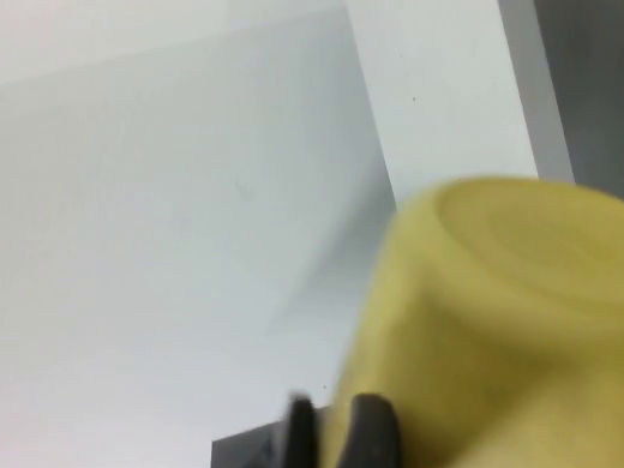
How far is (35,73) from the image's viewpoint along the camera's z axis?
978mm

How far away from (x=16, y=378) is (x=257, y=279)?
1.211 ft

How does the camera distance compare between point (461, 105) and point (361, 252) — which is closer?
point (461, 105)

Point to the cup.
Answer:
(523, 349)

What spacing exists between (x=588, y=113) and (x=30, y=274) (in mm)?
916

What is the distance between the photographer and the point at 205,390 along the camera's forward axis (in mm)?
1083

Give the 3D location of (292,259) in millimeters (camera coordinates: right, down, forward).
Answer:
(-30, 40, 1104)

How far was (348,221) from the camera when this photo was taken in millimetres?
1119

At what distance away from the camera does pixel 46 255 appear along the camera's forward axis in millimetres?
1011

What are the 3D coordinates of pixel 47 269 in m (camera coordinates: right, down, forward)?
(-0.371, 0.050, 1.013)

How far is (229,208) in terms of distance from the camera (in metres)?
1.071

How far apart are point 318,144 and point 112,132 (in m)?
0.299

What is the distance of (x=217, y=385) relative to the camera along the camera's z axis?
108.7cm

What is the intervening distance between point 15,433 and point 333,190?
0.581 meters

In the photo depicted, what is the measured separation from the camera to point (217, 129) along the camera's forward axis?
1052mm

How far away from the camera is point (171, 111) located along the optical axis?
40.65 inches
